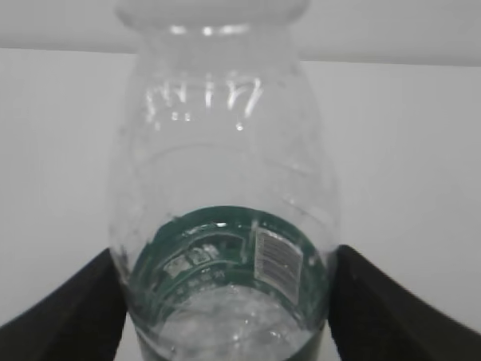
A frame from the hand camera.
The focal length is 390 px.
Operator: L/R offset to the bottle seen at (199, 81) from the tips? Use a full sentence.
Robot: Seen from the wrist camera, the bottle is offset from the fingertips by 1.9 centimeters left.
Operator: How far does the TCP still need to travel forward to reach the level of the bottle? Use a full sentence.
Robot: The fingertips would draw level with the bottle after a forward move of 30.7 centimeters.
